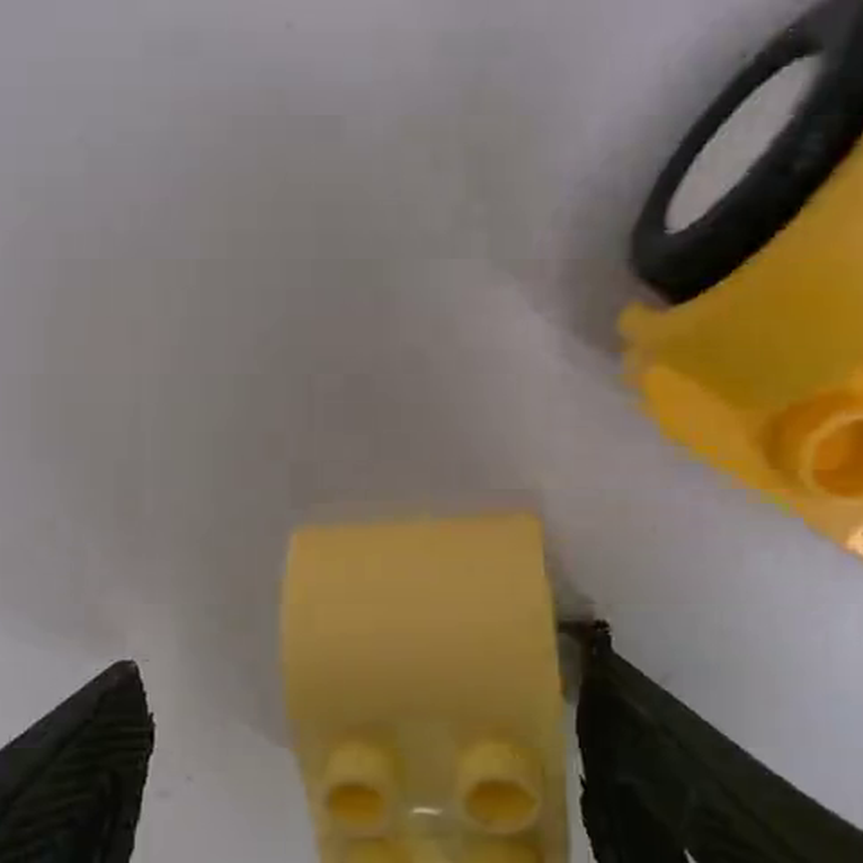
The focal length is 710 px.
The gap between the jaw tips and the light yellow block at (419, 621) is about three centimetres.
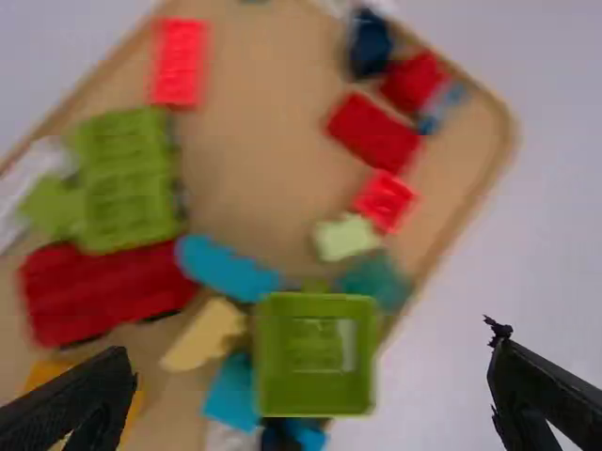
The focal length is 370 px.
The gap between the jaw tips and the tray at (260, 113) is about twenty-one centimetres.
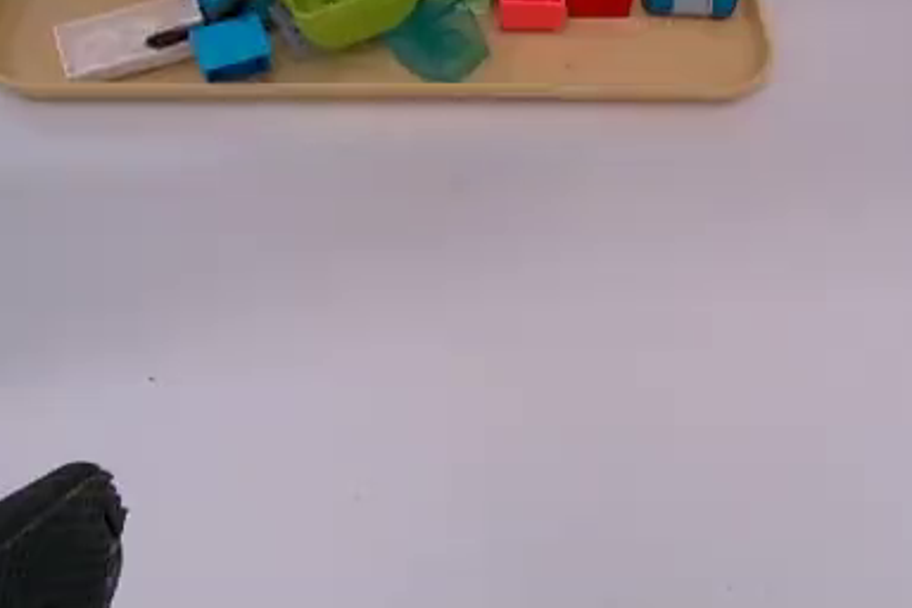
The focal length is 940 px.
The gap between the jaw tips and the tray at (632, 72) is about thirty-eight centimetres.
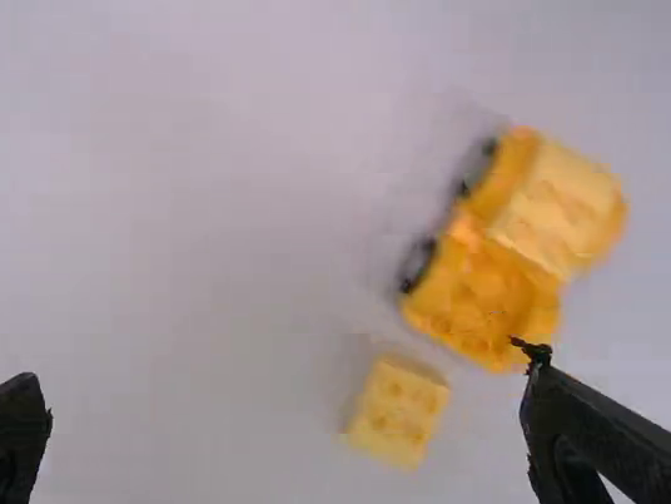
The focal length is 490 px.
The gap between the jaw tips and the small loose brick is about thirteen centimetres.
